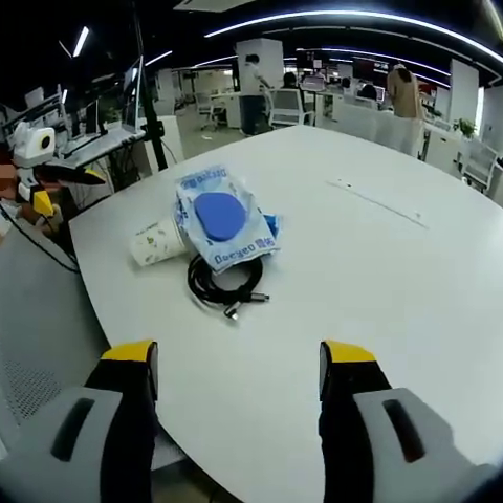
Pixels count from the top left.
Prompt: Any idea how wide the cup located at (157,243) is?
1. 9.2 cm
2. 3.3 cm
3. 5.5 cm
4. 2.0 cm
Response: 3

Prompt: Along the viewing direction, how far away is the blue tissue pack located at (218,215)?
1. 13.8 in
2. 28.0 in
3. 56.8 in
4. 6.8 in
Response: 1

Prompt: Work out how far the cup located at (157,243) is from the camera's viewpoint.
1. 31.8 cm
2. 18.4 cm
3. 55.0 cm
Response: 1

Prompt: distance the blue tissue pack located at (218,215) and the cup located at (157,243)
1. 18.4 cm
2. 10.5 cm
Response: 2

